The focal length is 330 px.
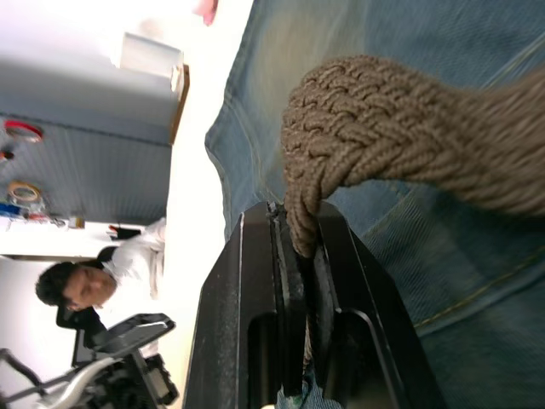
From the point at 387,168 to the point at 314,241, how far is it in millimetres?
20

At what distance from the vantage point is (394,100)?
0.205ft

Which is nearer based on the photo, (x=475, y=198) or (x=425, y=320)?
(x=475, y=198)

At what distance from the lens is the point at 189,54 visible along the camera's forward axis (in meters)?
0.789

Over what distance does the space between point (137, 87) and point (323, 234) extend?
0.943m

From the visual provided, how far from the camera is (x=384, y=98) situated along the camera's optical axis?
0.063 m

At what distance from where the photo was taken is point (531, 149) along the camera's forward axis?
6.3cm

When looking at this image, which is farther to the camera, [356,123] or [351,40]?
[351,40]

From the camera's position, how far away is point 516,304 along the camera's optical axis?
79mm

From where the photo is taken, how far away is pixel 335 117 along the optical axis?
2.60 inches

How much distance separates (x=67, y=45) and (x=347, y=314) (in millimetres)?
989

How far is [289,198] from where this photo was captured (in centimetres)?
7.3

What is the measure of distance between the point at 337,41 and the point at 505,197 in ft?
0.469

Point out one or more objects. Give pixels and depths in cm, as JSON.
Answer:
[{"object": "woven strap", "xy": [408, 141], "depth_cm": 6.0}]

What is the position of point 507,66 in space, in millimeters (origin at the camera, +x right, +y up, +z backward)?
(60, 34, -84)

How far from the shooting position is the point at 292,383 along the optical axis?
0.064m

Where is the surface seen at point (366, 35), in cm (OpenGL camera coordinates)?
(4.4, 7.5, -15.2)

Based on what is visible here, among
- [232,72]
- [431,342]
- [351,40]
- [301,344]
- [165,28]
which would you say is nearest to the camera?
[301,344]
